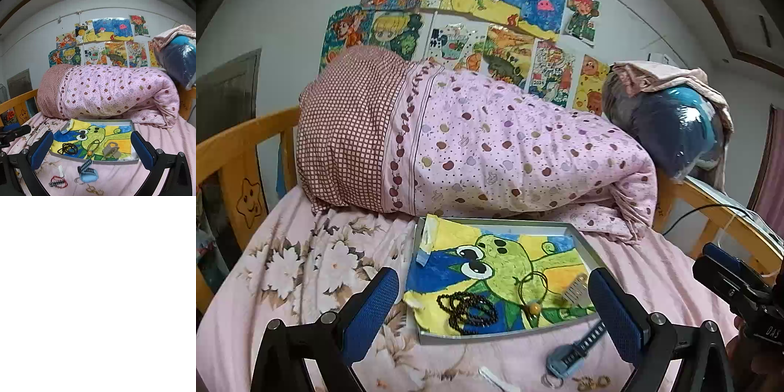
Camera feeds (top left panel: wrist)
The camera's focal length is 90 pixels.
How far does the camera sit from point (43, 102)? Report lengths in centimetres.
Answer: I'd say 54.2 centimetres.
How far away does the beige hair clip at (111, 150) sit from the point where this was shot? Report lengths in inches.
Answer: Roughly 10.7 inches.
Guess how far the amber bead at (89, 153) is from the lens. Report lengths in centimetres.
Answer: I'd say 29.2 centimetres.
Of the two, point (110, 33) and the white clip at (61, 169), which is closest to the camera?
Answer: The white clip at (61, 169) is nearer.
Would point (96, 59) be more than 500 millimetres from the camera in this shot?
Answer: yes
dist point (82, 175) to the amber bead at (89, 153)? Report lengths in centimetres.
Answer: Just about 9.4 centimetres.
